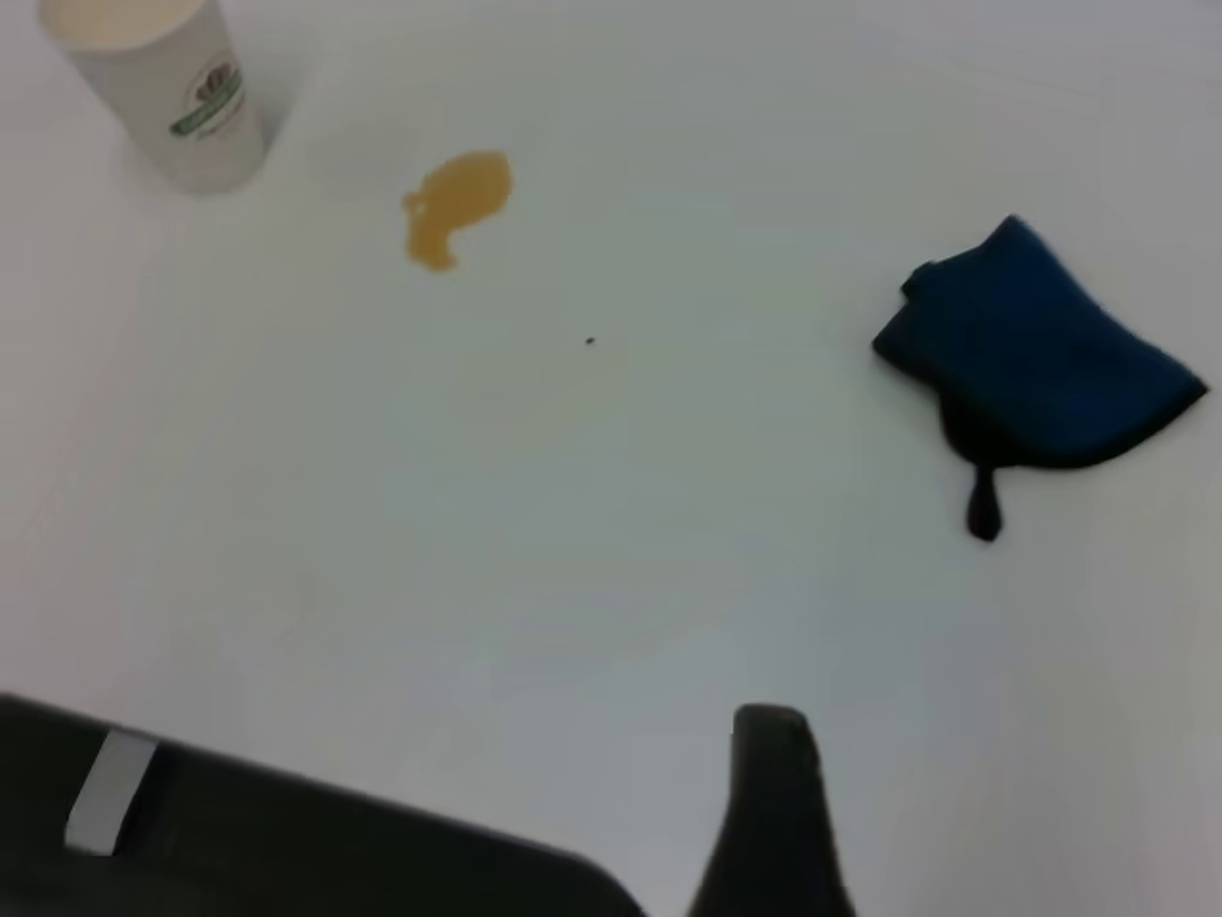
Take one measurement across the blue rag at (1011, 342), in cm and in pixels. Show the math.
True size: about 12.2 cm
Edges: (954, 256), (1091, 463)
Size in the image = sqrt((1091 - 954)^2 + (463 - 256)^2) = 248 px
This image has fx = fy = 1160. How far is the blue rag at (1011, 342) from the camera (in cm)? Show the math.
Depth = focal length * true size / size in the image = 1160 * 12.2 / 248 = 57.1 cm
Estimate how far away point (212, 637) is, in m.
0.520
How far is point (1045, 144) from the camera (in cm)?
62.3
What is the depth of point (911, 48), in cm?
66.5
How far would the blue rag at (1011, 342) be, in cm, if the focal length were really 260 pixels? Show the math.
Depth = focal length * true size / size in the image = 260 * 12.2 / 248 = 12.8 cm
